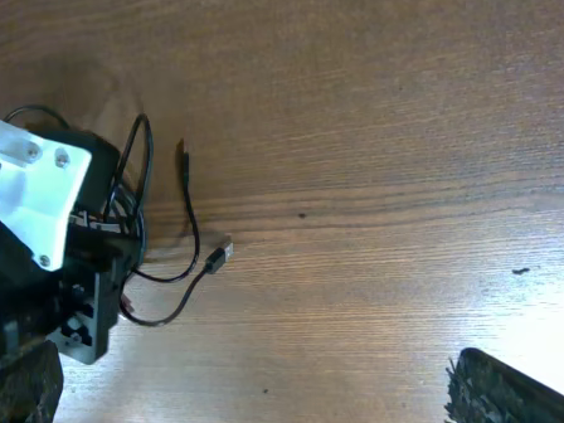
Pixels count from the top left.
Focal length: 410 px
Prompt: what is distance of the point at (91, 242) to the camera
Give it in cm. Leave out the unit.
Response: 24.1

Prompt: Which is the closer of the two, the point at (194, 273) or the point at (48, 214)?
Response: point at (48, 214)

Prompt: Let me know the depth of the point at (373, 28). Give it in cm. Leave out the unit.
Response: 26.4

